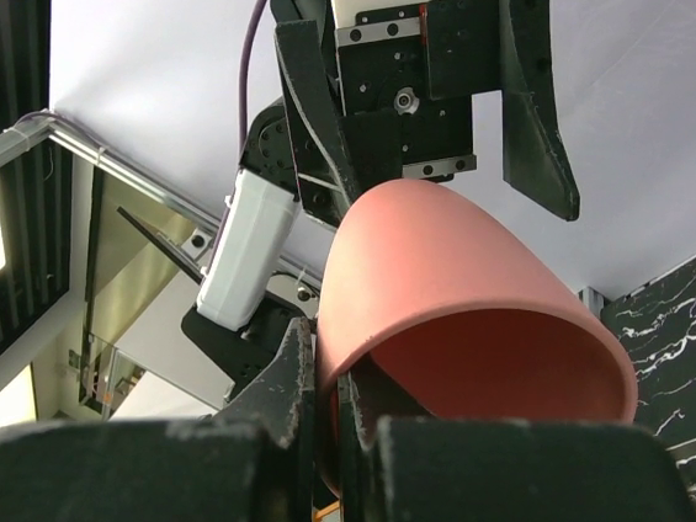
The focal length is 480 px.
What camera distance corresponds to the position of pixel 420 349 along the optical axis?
0.165m

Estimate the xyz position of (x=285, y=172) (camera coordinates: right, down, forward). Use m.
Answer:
(-0.049, -0.068, 0.371)

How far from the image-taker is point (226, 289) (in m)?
0.455

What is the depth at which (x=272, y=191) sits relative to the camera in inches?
15.13

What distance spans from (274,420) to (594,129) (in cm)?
62.1

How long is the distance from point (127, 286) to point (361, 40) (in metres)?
3.967

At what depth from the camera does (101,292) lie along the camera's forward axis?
394.5 cm

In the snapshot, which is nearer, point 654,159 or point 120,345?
point 654,159

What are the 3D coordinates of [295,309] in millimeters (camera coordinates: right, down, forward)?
(-56, 52, 511)

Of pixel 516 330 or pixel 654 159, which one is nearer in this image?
pixel 516 330

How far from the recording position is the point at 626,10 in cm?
49.4

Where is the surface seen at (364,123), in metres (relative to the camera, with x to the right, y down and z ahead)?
(0.009, -0.075, 0.264)

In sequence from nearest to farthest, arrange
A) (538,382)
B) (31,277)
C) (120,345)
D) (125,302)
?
1. (538,382)
2. (120,345)
3. (31,277)
4. (125,302)

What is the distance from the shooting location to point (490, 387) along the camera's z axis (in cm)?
15.3

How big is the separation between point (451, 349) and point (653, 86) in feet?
1.713

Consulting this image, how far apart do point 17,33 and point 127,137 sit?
1703mm

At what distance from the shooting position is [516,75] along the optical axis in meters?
0.238

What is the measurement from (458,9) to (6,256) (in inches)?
128.84

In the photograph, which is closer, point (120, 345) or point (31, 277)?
point (120, 345)

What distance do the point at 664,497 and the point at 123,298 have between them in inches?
170.50

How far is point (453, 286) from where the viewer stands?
0.102m

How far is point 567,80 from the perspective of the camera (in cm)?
55.6

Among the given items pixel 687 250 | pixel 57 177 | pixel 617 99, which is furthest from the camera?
pixel 57 177
